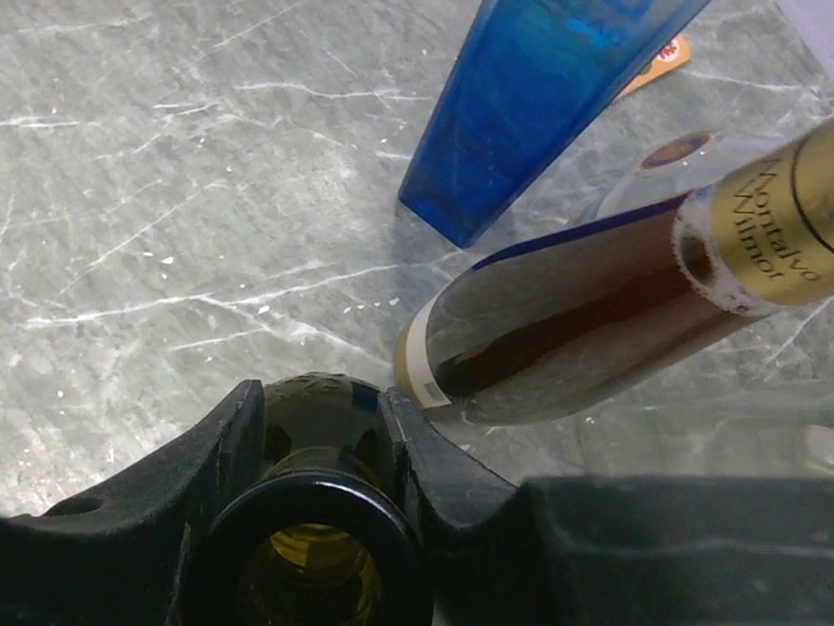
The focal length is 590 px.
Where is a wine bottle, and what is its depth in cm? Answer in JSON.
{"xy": [592, 304], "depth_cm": 16.2}
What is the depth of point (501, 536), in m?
0.04
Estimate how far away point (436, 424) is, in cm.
37.2
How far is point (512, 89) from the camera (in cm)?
23.4
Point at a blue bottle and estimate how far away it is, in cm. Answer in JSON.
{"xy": [553, 53], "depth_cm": 20.7}
